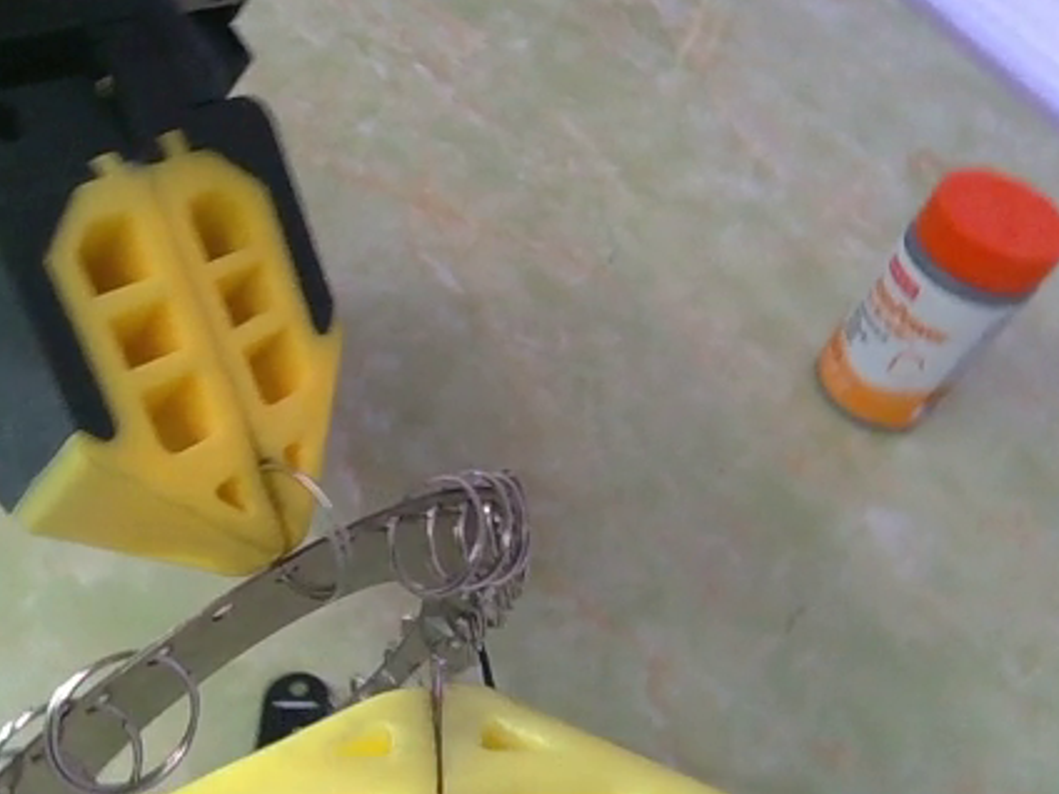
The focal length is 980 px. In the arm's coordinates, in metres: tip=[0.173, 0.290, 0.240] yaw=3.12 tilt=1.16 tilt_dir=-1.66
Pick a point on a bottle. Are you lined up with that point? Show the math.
Bottle: pixel (987, 238)
Spot straight below the gripper: below the image
Error right in the image ~ 0.224 m
Error up in the image ~ 0.230 m
Image right, in the arm's axes = (cos(yaw), sin(yaw)) = (cos(3.12), sin(3.12)) = (-1.000, 0.022)
Image up, in the arm's axes = (-sin(yaw), cos(yaw)) = (-0.022, -1.000)
Move = error right * image right + error up * image up = 0.224 * (-1.000, 0.022) + 0.230 * (-0.022, -1.000) = (-0.229, -0.225) m
Target = tip + move = (0.173, 0.290) + (-0.229, -0.225) = (-0.056, 0.065) m
Distance to move = sqrt((-0.229)**2 + (-0.225)**2) = 0.321 m
Lined up (within 0.02 m)? 0.321 >= 0.02, so no
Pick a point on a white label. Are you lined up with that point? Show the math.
White label: pixel (915, 333)
Spot straight below the gripper: below the image
Error right in the image ~ 0.221 m
Error up in the image ~ 0.227 m
Image right, in the arm's axes = (cos(yaw), sin(yaw)) = (cos(3.12), sin(3.12)) = (-1.000, 0.022)
Image up, in the arm's axes = (-sin(yaw), cos(yaw)) = (-0.022, -1.000)
Move = error right * image right + error up * image up = 0.221 * (-1.000, 0.022) + 0.227 * (-0.022, -1.000) = (-0.226, -0.222) m
Target = tip + move = (0.173, 0.290) + (-0.226, -0.222) = (-0.053, 0.068) m
Distance to move = sqrt((-0.226)**2 + (-0.222)**2) = 0.317 m
Lined up (within 0.02 m)? 0.317 >= 0.02, so no
